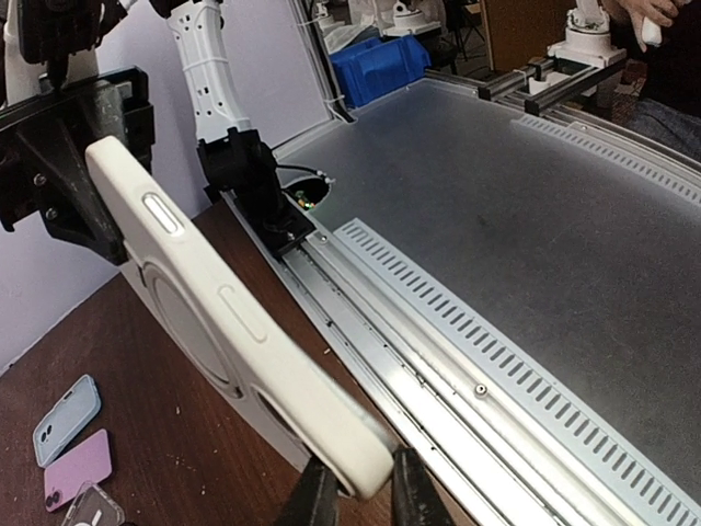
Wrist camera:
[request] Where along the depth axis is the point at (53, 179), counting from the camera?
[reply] ~4.3 in.
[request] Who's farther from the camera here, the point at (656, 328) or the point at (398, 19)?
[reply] The point at (398, 19).
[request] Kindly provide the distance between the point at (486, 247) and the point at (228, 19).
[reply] ~22.4 in.
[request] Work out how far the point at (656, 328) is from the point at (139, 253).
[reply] ~15.3 in.
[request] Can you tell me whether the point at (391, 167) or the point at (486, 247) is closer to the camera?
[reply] The point at (486, 247).
